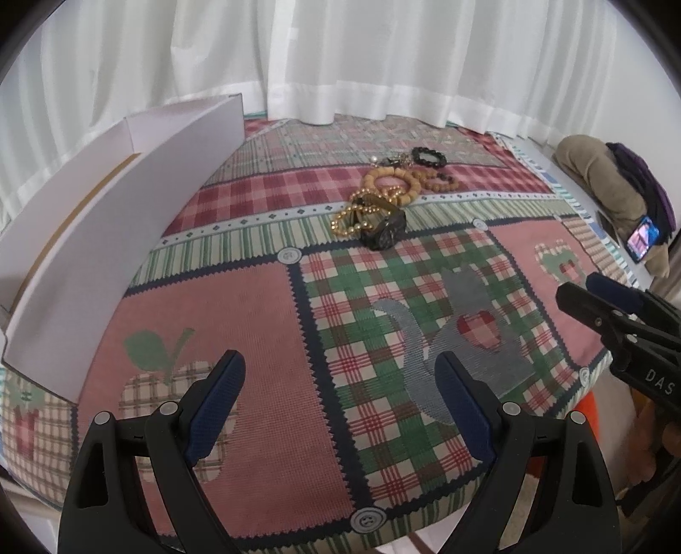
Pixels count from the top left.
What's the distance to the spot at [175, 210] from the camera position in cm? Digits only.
27.7

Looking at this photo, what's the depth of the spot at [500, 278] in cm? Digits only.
25.2

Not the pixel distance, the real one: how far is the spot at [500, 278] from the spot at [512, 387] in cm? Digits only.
12.5

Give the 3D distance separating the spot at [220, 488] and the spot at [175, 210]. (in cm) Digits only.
30.3

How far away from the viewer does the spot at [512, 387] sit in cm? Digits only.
17.6

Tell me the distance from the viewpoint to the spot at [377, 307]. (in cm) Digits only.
22.2

